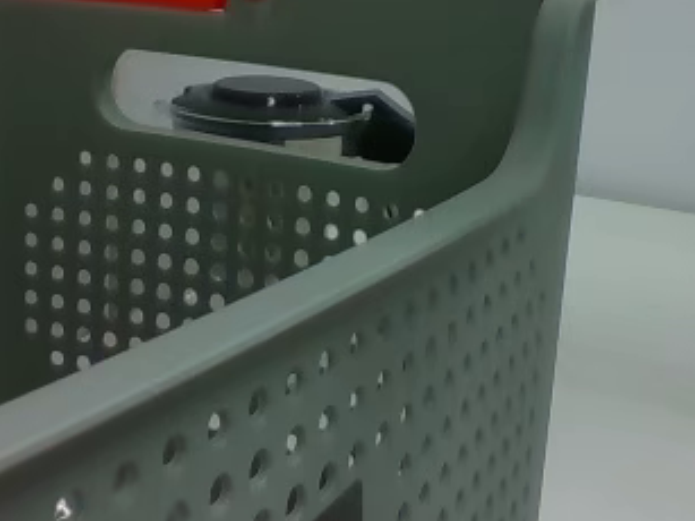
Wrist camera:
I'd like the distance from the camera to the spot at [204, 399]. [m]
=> ~0.194 meters
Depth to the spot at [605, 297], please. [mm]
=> ~714 millimeters
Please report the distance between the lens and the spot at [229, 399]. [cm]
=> ~20.0 centimeters
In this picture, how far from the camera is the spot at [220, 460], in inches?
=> ~7.9 inches
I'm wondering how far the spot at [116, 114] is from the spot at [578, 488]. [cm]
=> ~21.4 centimeters
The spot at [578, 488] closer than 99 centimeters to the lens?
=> yes
